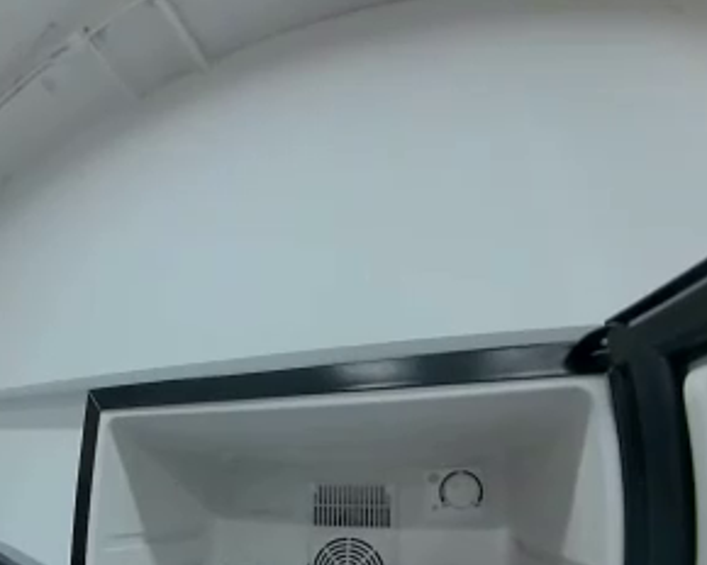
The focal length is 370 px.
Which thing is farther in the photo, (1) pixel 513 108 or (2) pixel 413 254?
(1) pixel 513 108

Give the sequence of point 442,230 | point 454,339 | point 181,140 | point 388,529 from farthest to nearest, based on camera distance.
point 181,140 → point 442,230 → point 454,339 → point 388,529

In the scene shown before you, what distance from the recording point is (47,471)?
0.851 metres

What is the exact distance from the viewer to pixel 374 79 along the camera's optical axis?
1401mm

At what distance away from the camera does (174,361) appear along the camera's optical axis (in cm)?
96.1

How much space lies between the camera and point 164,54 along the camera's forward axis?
1637 mm

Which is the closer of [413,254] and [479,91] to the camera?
[413,254]

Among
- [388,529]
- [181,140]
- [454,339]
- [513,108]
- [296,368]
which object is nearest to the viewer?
[296,368]

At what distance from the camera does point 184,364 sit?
3.122 ft

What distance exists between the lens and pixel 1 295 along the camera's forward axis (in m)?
1.324

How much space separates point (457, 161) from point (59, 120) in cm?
210.7

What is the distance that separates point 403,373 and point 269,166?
3.837ft

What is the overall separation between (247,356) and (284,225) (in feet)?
1.391

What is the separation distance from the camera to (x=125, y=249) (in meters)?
1.245

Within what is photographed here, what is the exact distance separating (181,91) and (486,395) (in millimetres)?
2028

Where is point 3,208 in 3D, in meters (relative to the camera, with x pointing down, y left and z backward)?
(-0.662, 2.153, -1.753)

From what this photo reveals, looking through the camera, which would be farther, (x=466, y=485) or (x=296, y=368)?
(x=466, y=485)

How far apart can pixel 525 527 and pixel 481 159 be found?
1.026 m

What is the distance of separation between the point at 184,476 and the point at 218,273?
2.729 feet

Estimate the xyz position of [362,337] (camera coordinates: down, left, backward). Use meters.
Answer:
(0.131, -0.023, -0.921)

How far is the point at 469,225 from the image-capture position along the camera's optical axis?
40.48 inches

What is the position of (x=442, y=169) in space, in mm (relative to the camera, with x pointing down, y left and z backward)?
(-326, -259, -1134)

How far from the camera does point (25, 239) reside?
4.887 feet
